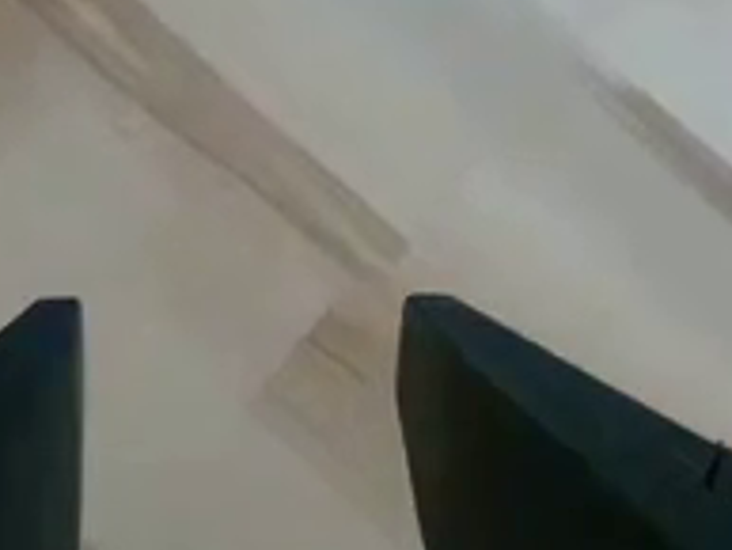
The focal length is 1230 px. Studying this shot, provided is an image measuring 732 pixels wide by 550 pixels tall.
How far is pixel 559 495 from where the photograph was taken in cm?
8.2

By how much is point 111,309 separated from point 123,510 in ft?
0.14

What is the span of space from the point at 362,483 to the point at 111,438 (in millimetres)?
56

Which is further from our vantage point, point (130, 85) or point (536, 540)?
point (130, 85)

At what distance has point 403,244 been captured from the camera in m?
0.30

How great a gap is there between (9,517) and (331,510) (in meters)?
0.21

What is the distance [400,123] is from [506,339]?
0.21 meters

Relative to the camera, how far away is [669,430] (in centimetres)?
8.5

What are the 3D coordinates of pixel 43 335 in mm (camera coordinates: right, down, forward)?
(-25, 5, 92)

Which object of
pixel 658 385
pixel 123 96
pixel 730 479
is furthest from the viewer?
pixel 658 385

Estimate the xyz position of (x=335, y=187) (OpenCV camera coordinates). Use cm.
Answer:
(-0.8, -2.1, 29.5)

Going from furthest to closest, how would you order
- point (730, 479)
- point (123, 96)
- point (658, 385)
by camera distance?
1. point (658, 385)
2. point (123, 96)
3. point (730, 479)

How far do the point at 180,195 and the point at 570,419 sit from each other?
0.678 feet

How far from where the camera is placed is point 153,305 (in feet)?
0.90

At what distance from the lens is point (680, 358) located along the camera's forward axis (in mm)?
314

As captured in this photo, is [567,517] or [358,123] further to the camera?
[358,123]

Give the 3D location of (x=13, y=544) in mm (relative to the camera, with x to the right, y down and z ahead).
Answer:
(-20, 15, 69)

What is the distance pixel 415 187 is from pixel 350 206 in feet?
0.06

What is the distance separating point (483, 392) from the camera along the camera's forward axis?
9.1 cm

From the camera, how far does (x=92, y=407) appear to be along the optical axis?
0.869 feet

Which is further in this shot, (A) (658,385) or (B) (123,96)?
(A) (658,385)

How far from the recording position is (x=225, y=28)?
29.5 cm

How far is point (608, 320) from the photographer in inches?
12.20
